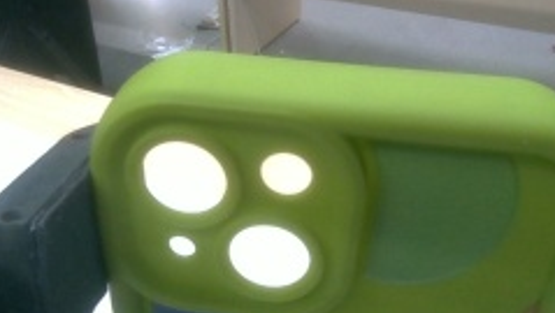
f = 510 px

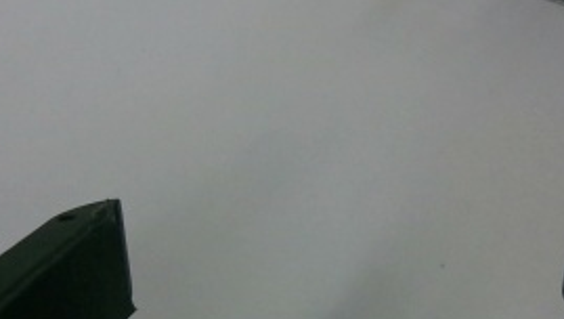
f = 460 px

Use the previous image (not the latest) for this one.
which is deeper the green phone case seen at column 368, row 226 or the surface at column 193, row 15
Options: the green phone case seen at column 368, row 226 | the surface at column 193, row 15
the surface at column 193, row 15

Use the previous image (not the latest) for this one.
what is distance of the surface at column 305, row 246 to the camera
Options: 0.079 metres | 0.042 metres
0.079 metres

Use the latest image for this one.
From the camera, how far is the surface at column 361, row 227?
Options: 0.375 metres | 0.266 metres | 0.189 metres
0.189 metres

